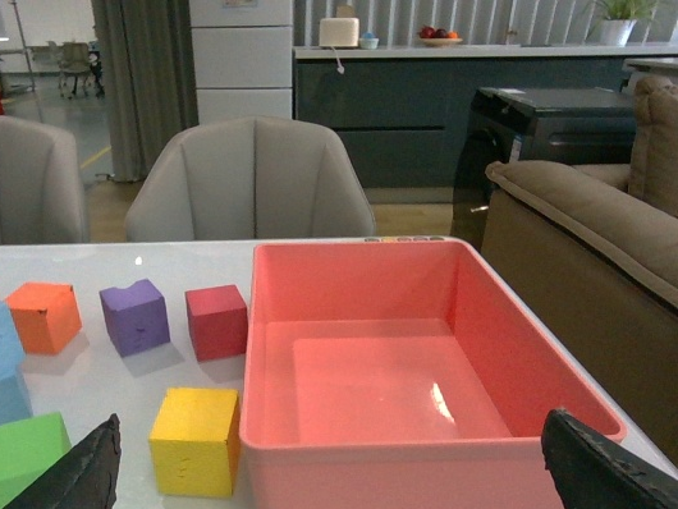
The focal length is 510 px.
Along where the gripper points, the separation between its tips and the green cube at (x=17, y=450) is 19 cm.
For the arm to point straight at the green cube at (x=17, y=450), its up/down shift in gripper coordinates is 20 cm down.
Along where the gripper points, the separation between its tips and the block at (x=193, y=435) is 21 cm.
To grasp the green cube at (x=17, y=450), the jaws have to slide left.
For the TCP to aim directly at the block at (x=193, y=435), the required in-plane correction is 7 cm left and 20 cm down.
